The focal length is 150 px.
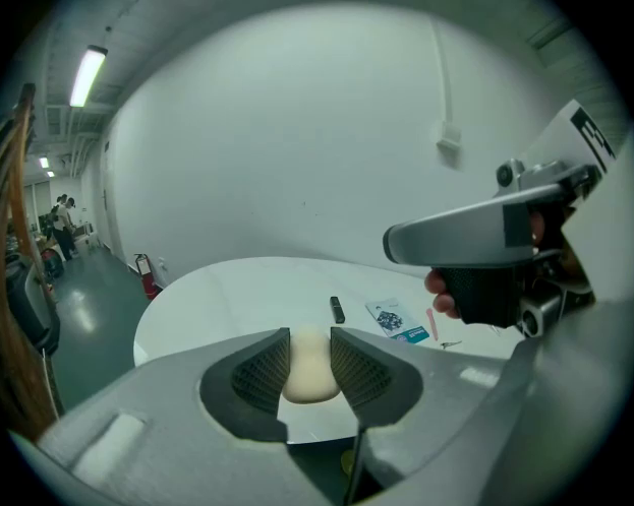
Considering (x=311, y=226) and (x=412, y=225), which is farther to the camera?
(x=311, y=226)

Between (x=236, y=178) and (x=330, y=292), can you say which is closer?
(x=330, y=292)

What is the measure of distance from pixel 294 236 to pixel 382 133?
20.86 inches

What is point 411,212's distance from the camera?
52.7 centimetres

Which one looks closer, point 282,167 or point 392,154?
point 392,154

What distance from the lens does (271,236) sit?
2.215ft

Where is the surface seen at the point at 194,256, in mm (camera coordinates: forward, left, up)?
(832, 782, -22)

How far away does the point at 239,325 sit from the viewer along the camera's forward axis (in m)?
0.276

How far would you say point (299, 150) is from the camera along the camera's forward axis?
0.529 m

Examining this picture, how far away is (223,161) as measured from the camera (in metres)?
0.593

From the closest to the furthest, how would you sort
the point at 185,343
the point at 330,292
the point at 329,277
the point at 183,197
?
1. the point at 185,343
2. the point at 330,292
3. the point at 329,277
4. the point at 183,197

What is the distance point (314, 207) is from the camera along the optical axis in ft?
1.956

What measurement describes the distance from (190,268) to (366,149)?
4.031 ft

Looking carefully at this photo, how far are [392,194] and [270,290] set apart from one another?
53.1cm

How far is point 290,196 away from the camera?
599 mm

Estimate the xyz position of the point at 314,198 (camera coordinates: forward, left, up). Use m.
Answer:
(0.584, 0.008, 0.214)

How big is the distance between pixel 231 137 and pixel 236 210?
34.7 cm

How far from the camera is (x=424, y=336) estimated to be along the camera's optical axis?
0.294 m

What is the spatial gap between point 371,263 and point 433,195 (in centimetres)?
36.4

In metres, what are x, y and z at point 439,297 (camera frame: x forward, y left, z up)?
(0.097, -0.093, -0.034)

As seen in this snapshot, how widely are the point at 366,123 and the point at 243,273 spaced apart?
67.6 centimetres

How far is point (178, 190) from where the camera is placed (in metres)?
0.694

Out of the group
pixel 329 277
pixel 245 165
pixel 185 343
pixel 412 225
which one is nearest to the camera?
pixel 412 225
